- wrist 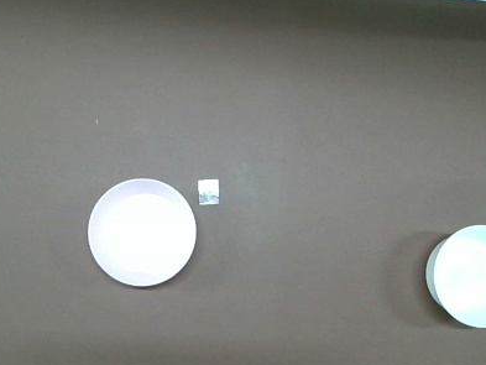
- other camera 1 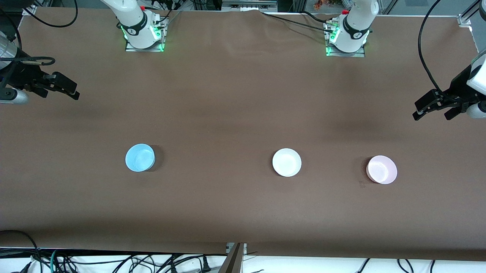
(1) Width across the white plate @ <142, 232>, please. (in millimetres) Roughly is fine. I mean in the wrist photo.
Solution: 125 millimeters.
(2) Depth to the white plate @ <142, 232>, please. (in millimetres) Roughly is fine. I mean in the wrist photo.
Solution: 572 millimeters.
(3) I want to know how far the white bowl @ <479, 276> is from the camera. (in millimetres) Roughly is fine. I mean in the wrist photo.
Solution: 586 millimeters.
